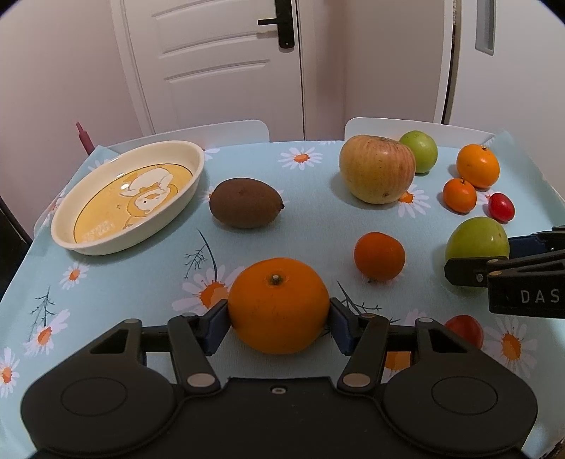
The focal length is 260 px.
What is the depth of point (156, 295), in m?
0.186
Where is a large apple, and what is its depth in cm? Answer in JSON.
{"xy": [377, 168], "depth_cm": 20.0}
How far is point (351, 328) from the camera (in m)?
0.104
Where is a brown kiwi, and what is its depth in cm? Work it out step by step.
Pixel: (242, 203)
Edges: (209, 203), (282, 203)
Apparent size = 282 − 209 = 73 px
Actual size ≈ 6.2 cm
Distance from the camera = focal length × actual size / apparent size = 260 × 6.2 / 73 = 22.1 cm
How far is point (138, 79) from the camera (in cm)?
93.1
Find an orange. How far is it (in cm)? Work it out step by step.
Pixel: (277, 300)
Edges: (227, 305), (329, 305)
Apparent size = 329 − 227 = 102 px
Actual size ≈ 5.2 cm
Distance from the camera = focal length × actual size / apparent size = 260 × 5.2 / 102 = 13.3 cm
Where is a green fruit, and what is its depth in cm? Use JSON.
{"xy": [422, 145], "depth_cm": 24.9}
